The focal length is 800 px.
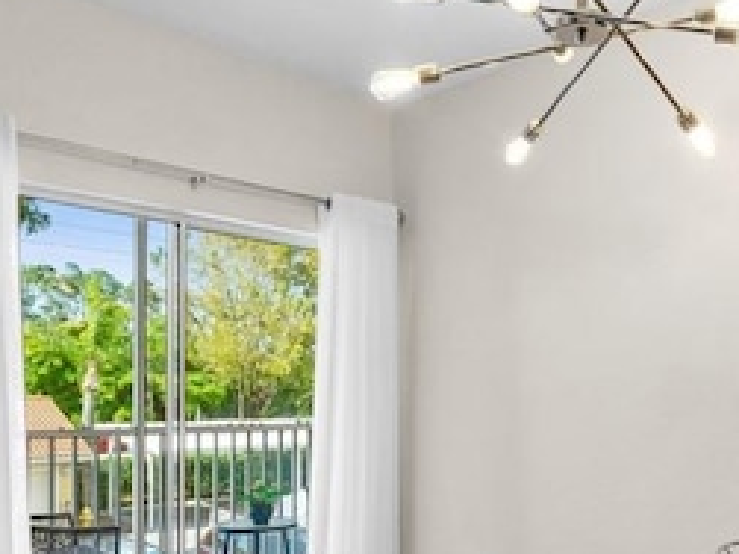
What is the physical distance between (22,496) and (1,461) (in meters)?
0.15

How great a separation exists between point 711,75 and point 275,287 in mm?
2173

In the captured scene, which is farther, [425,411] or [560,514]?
[425,411]

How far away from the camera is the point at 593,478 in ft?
10.2

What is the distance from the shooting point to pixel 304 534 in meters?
4.12

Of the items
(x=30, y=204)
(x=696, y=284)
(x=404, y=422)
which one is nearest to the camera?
(x=696, y=284)

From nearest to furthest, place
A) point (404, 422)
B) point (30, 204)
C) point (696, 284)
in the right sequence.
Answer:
point (696, 284) → point (30, 204) → point (404, 422)

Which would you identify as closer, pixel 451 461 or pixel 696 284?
pixel 696 284

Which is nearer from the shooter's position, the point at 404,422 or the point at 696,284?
the point at 696,284

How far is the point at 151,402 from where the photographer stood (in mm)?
3553

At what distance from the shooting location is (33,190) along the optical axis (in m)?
3.30

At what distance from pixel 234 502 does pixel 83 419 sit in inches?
35.7

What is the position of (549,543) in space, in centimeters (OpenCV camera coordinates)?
(78, 115, 326)

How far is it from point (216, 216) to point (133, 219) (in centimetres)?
33

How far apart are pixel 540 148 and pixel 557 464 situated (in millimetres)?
1363

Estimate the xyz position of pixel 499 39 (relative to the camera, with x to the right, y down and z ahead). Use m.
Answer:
(0.58, -0.98, 3.54)

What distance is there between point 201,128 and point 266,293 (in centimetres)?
78

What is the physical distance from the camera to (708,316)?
277 centimetres

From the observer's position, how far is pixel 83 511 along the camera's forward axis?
3512mm

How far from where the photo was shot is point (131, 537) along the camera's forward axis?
3.55m

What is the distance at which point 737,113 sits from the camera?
9.07 feet

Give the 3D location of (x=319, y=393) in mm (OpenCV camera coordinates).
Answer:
(-209, 560, 3808)

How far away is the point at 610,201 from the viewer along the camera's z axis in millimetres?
3175
